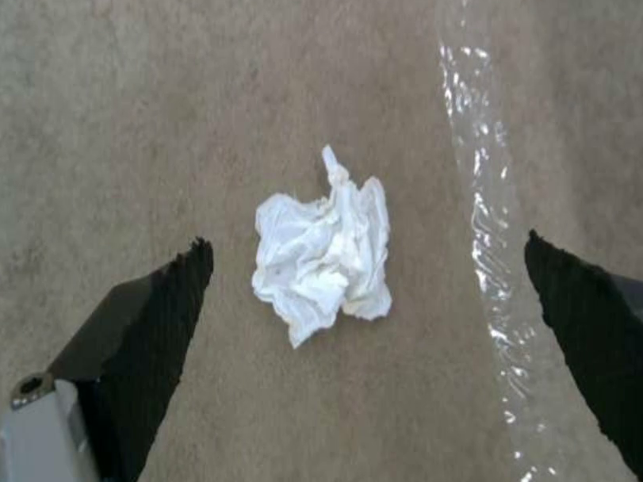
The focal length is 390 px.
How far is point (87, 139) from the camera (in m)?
0.307
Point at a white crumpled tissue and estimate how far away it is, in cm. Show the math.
Pixel: (323, 258)
Opposite edges: (256, 249), (387, 244)
Apparent span = sqrt((387 - 256)^2 + (249 - 244)^2) = 131 px
True span: about 9.7 cm
Depth = focal length * true span / apparent span = 390 * 9.7 / 131 = 28.9 cm
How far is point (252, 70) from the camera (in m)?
0.323
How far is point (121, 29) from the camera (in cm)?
32.3
